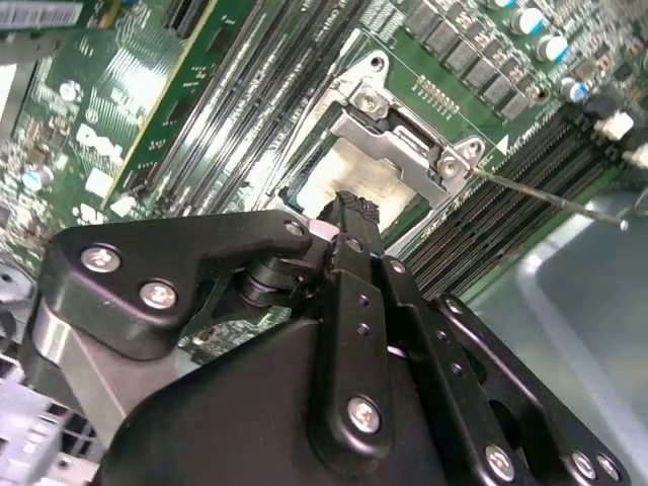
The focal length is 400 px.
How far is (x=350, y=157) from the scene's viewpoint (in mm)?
167

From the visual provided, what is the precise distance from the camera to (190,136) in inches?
6.63

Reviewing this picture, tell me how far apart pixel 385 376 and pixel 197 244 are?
0.047 metres

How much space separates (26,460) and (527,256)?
0.277m

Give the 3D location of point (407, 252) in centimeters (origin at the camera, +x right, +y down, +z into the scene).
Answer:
(4.2, 0.6, 20.0)

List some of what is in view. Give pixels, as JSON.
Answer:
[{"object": "thin lever", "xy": [547, 197]}]

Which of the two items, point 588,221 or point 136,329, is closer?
point 136,329

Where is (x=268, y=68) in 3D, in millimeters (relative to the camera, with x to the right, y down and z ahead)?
(-21, -67, 156)

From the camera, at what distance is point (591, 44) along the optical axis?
153mm

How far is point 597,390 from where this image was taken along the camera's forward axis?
0.144 metres

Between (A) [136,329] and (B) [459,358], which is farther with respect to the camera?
(B) [459,358]

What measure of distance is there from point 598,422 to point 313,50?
169 millimetres

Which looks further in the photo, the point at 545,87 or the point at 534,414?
the point at 545,87

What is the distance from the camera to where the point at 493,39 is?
0.497 feet

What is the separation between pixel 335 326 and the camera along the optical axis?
0.079m

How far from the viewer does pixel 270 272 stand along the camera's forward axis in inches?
4.15

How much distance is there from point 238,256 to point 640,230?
168 mm

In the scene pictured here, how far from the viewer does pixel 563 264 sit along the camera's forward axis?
0.612ft
